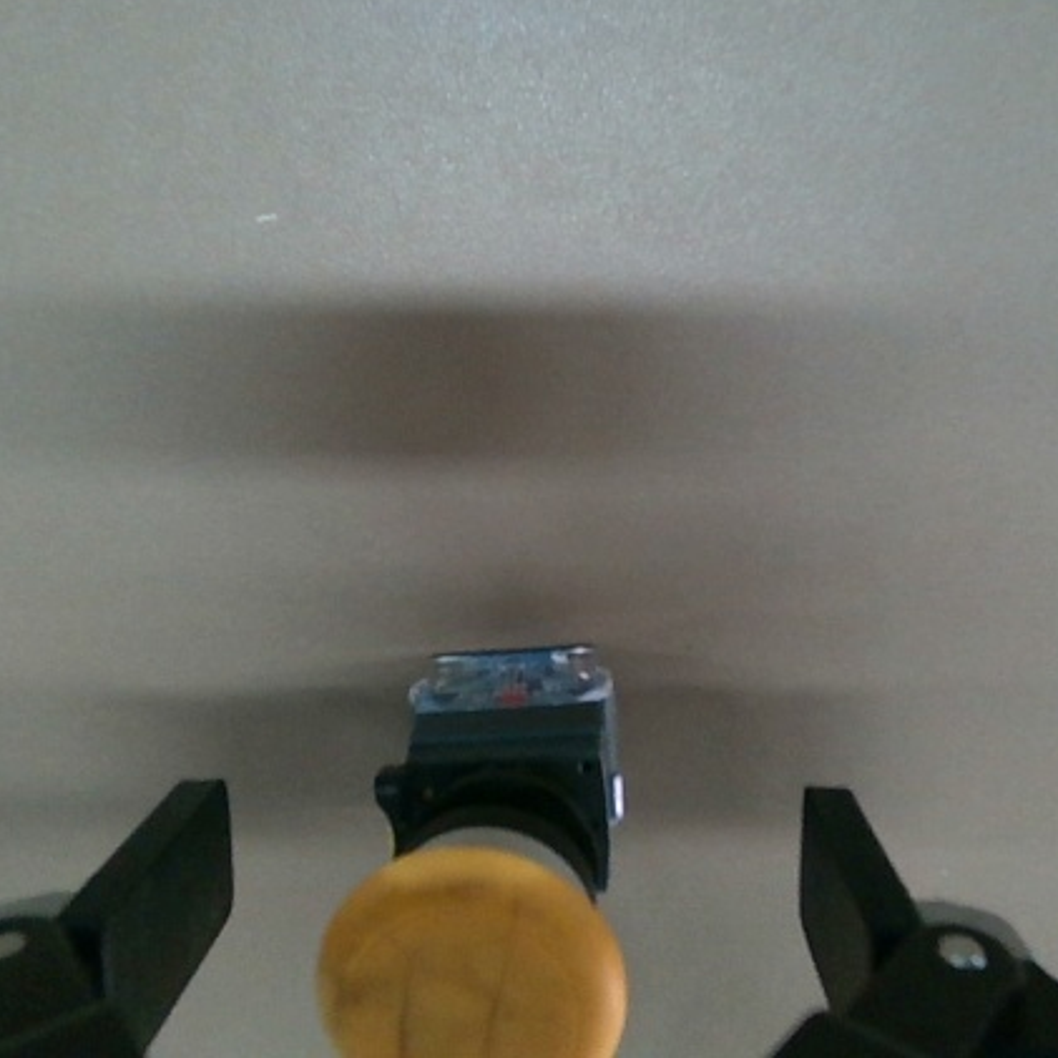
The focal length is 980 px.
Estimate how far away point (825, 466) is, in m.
0.188
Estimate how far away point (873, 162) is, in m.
0.177
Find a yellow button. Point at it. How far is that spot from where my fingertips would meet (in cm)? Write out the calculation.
Where the fingertips would meet: at (525, 812), depth ≈ 16.4 cm
Yellow button: at (463, 951), depth ≈ 11.6 cm
Forward = object depth − fingertip depth = 11.6 − 16.4 = -4.8 cm
Right of the fingertips ≈ -0.4 cm
Down from the fingertips ≈ -0.1 cm
Distance = √(forward² + right² + down²) = √((-4.8)² + (-0.4)² + (-0.1)²) = 4.8 cm
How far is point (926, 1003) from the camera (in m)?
0.097
